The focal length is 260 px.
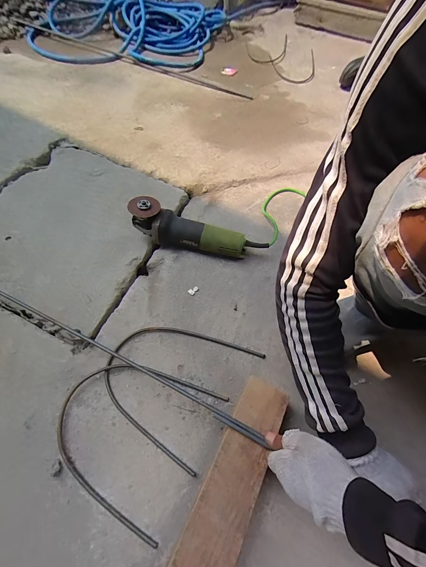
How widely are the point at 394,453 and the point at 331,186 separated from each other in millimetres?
477

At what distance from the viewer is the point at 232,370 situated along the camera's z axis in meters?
0.49

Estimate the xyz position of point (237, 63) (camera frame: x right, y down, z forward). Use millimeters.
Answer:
(131, -1174, 1364)

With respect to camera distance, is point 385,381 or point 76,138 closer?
point 385,381

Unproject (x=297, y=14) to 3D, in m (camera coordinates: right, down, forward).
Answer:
(0.475, -1.511, 1.434)

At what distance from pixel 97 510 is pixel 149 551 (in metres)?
0.09

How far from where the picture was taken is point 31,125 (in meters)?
0.89

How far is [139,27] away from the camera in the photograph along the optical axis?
54.94 inches

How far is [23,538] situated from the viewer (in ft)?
1.18

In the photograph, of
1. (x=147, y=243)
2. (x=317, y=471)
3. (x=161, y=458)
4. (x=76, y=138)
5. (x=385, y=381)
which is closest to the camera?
(x=317, y=471)

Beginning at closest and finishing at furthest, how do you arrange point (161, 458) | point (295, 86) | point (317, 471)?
point (317, 471)
point (161, 458)
point (295, 86)

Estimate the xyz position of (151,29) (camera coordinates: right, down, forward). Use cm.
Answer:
(-33.8, -139.5, 140.3)

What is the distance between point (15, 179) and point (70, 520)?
851 mm

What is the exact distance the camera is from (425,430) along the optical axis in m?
0.46

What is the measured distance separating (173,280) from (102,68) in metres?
1.29

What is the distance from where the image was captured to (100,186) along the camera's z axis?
787 millimetres

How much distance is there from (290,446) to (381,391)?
0.27 m

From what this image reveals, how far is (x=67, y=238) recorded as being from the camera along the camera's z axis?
656mm

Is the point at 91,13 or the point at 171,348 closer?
the point at 171,348

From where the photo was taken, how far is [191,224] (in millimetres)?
630

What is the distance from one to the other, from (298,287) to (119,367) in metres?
0.36

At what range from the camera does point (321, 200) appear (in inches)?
10.26
